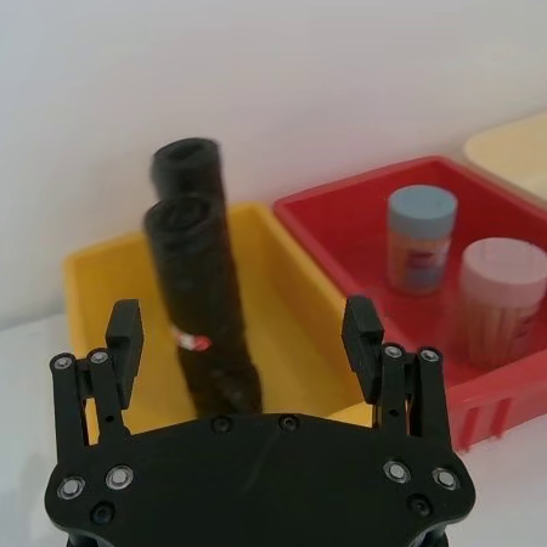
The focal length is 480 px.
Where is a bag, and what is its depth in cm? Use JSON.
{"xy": [203, 313], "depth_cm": 26.1}
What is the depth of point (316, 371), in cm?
35.7
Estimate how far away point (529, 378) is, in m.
0.26
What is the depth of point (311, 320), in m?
0.36
